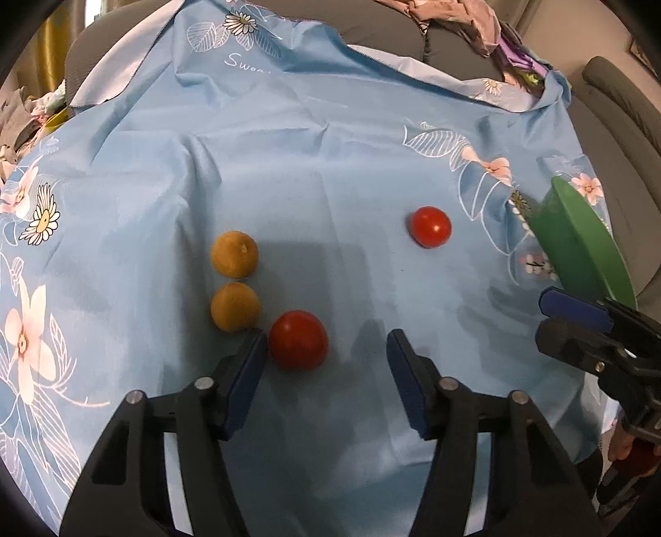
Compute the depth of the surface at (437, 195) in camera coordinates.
21.9cm
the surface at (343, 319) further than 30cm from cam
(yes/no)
No
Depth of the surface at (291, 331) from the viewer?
11.0cm
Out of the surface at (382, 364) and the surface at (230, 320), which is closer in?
The surface at (230, 320)
